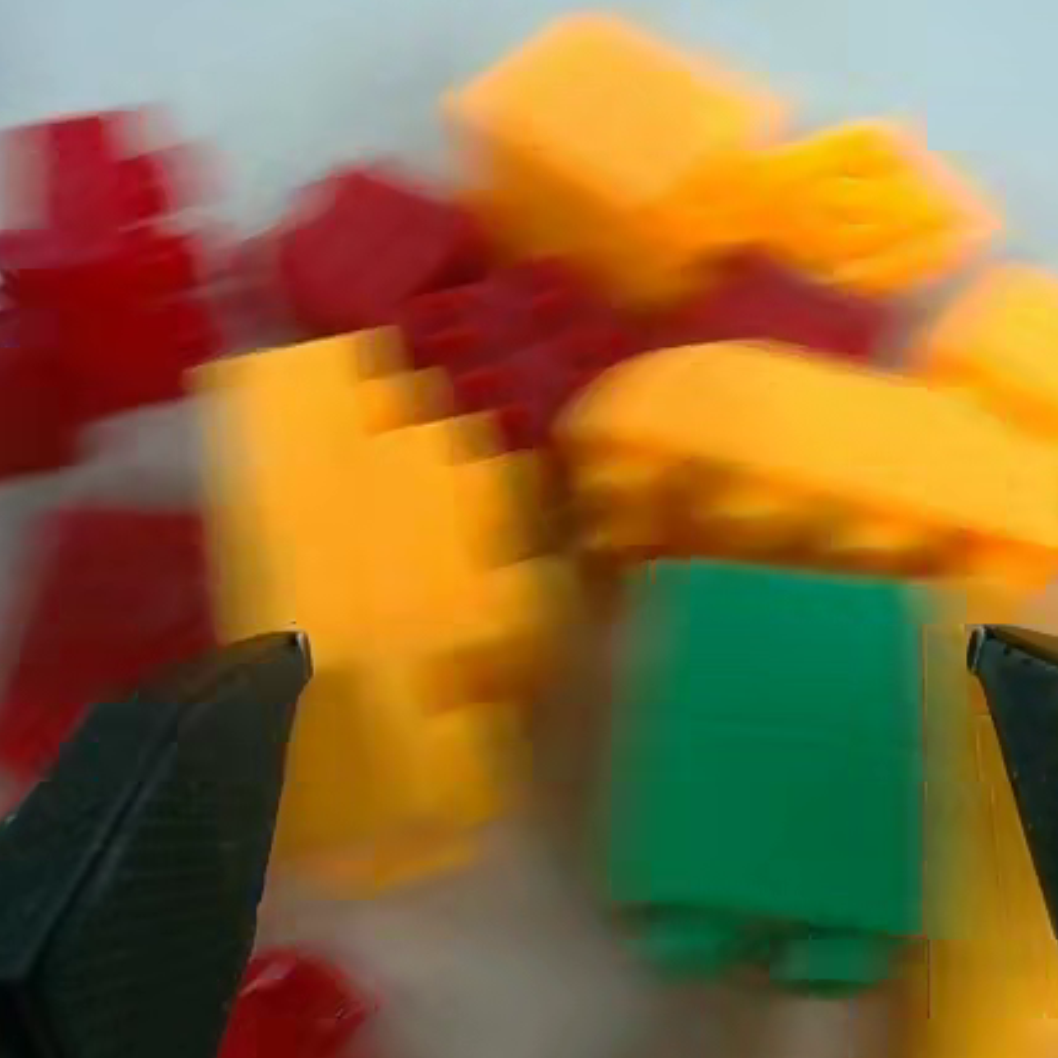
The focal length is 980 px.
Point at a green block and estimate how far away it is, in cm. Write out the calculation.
Pixel: (763, 820)
Opposite edges: (751, 962), (790, 570)
Span in pixels = √((790 - 751)² + (962 - 570)²) = 394 px
True span ≈ 4.4 cm
Depth = focal length × true span / span in pixels = 980 × 4.4 / 394 = 10.9 cm
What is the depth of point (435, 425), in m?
0.12
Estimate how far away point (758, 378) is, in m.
0.12
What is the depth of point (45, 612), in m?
0.12
